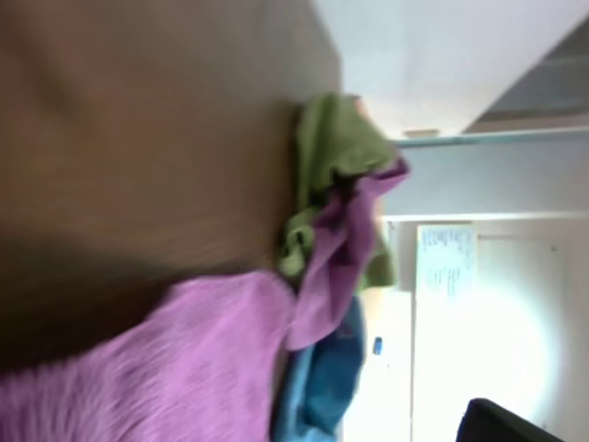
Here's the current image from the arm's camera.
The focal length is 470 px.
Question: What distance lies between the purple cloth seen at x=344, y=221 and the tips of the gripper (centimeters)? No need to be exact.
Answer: The gap from the gripper tips to the purple cloth seen at x=344, y=221 is around 40 cm.

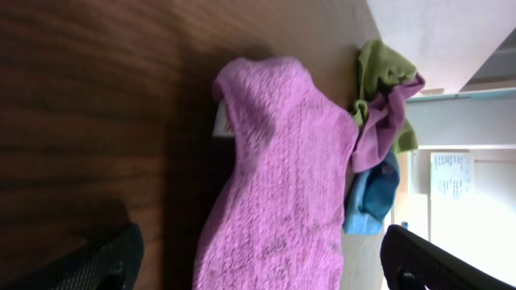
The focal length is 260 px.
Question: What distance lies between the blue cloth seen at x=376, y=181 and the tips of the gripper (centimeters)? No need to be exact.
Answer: The gap from the gripper tips to the blue cloth seen at x=376, y=181 is around 44 cm.

